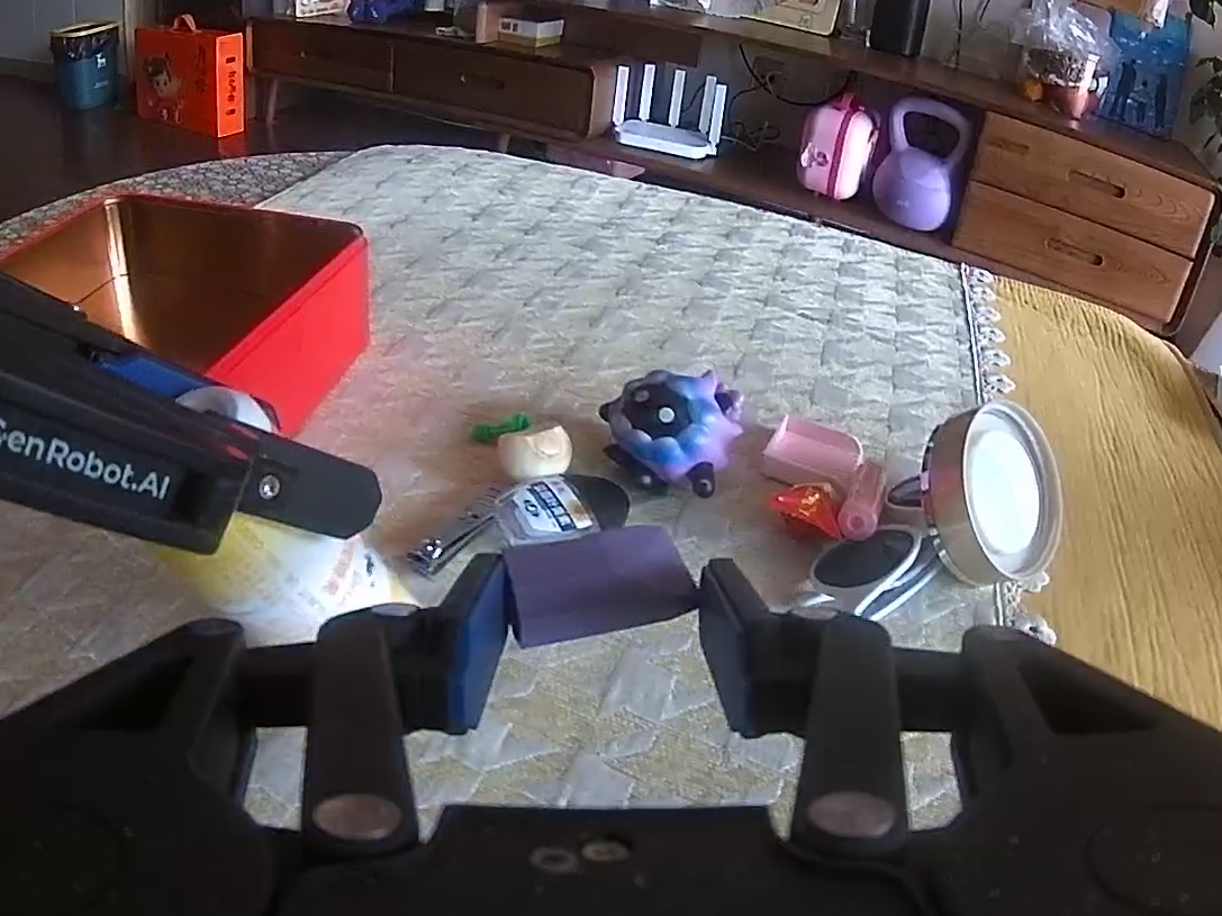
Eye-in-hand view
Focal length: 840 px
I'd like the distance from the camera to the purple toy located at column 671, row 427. 0.33 m
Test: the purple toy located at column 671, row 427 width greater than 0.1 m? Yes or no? No
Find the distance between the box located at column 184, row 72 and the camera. 2.14 m
